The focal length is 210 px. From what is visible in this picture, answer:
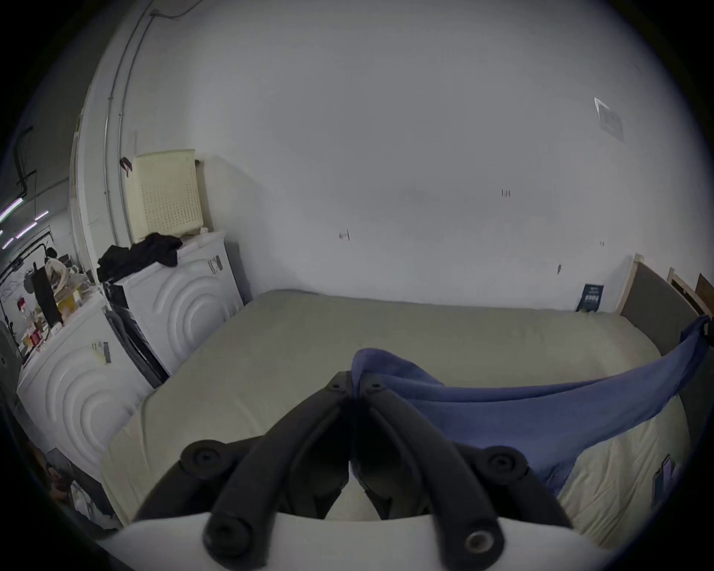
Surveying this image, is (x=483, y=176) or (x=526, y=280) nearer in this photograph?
(x=483, y=176)

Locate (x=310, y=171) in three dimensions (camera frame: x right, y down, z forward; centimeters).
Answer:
(-19.0, -47.0, 76.5)

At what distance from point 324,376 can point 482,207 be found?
2.545 ft

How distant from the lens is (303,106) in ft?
2.083

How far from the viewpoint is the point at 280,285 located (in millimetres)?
1068

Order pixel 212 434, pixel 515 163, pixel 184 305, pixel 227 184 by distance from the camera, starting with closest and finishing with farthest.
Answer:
pixel 212 434, pixel 515 163, pixel 184 305, pixel 227 184

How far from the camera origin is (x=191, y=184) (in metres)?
0.793

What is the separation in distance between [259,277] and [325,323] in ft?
1.886

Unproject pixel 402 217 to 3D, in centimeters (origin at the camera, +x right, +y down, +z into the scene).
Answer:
(17.1, -26.1, 76.1)

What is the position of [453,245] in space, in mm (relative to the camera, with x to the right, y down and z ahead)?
(369, -160, 752)

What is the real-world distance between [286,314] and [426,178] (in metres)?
0.744

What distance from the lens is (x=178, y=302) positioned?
2.130 ft

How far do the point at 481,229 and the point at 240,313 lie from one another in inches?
40.91

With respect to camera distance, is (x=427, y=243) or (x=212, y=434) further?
(x=427, y=243)

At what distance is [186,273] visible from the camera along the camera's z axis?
0.688 meters

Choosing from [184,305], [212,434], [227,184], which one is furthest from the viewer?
[227,184]

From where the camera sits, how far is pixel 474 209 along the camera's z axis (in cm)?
66.8

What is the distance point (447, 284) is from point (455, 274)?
0.054 metres

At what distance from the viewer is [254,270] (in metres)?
1.080

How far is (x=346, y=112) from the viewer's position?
0.622 meters

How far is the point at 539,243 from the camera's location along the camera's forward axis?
2.085 ft

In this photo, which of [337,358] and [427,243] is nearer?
[337,358]

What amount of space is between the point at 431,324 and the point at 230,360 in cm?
69.2
